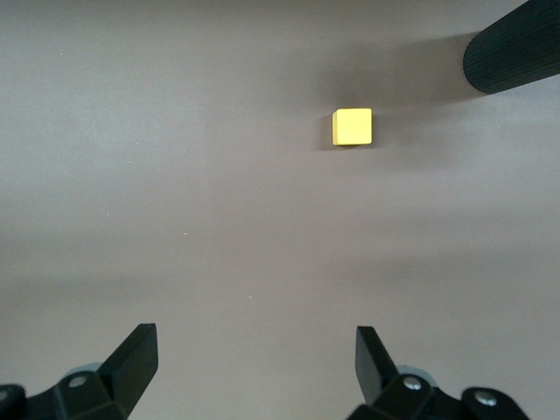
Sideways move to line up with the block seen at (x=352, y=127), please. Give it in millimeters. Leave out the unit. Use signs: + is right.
114
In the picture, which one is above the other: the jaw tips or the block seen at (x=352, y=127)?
the block seen at (x=352, y=127)
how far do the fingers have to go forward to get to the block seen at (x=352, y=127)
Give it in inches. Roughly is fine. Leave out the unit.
13
